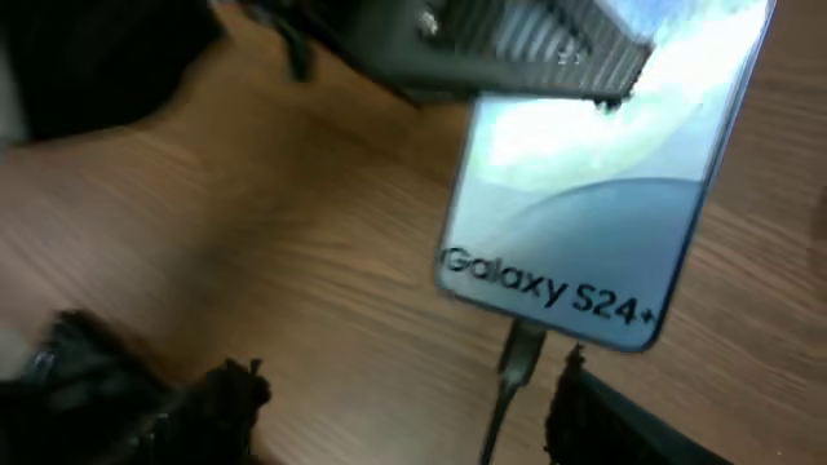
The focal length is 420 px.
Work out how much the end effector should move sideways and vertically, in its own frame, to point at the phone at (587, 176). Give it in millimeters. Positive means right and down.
(56, -32)
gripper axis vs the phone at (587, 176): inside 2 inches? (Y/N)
N
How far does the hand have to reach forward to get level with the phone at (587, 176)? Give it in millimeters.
56
